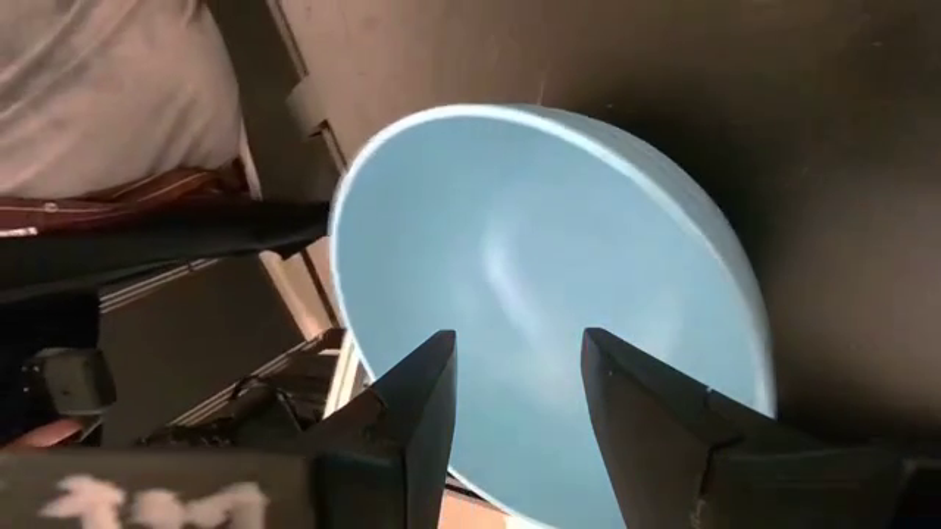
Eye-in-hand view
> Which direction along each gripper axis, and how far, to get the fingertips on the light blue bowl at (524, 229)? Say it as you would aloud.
One centimetre right, zero centimetres up, ten centimetres forward
